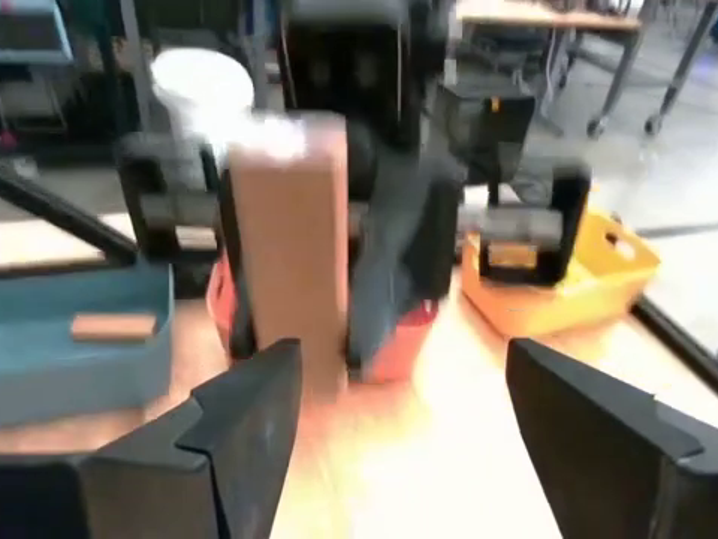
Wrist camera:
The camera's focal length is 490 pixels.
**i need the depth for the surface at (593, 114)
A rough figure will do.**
Around 3.7 meters.

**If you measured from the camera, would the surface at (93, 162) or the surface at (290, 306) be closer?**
The surface at (290, 306).

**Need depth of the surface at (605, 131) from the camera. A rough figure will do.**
Around 3.6 meters.

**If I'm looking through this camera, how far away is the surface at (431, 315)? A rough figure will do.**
Around 0.4 meters.

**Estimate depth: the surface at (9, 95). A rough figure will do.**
Around 2.2 meters.

